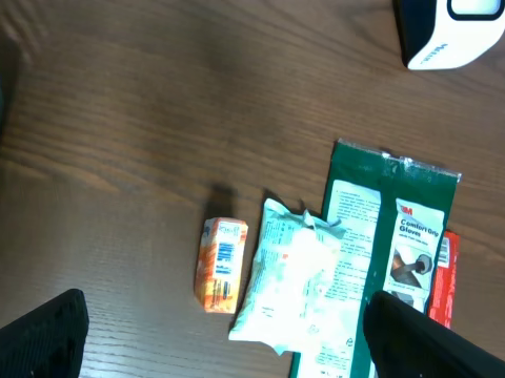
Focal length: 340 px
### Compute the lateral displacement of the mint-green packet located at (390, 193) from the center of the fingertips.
right: 17.5 centimetres

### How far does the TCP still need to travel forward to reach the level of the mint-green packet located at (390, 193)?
24.7 centimetres

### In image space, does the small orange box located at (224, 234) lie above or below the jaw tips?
above

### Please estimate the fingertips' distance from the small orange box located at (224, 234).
18.0 centimetres

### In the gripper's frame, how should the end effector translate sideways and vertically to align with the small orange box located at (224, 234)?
right: 0.1 centimetres and down: 8.1 centimetres

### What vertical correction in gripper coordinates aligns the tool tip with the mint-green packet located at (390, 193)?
down: 8.8 centimetres

